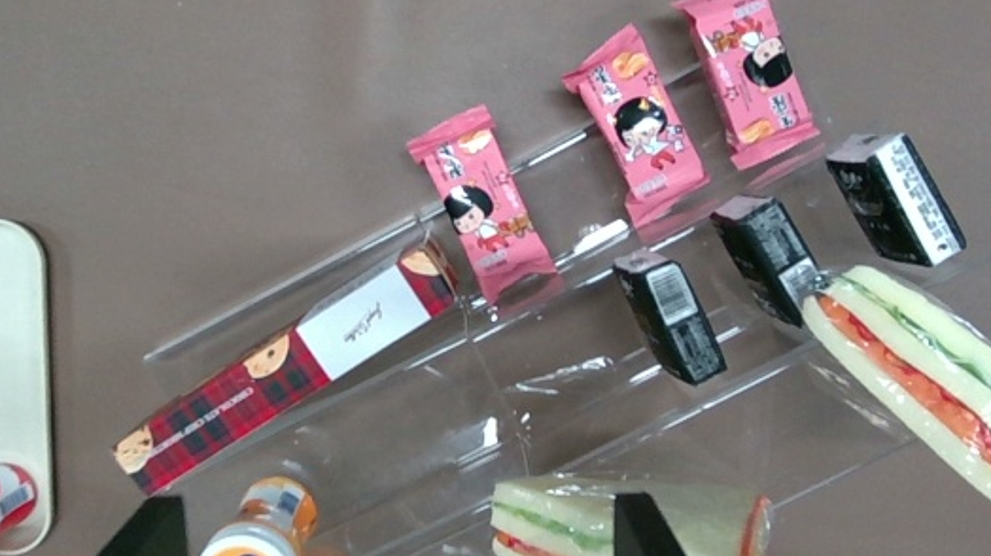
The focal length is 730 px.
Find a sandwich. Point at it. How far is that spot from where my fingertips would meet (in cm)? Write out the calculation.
Where the fingertips would meet: pixel (407, 501), depth ≈ 15.5 cm
Sandwich: pixel (921, 362), depth ≈ 34.4 cm
Forward = object depth - fingertip depth = 34.4 - 15.5 = 18.9 cm
Right of the fingertips ≈ 23.3 cm
Down from the fingertips ≈ 0.0 cm
Distance = √(forward² + right² + down²) = √(18.9² + 23.3² + 0.0²) = 30.0 cm
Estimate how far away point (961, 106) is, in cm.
52.5
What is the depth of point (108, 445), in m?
0.570
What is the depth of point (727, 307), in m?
0.529
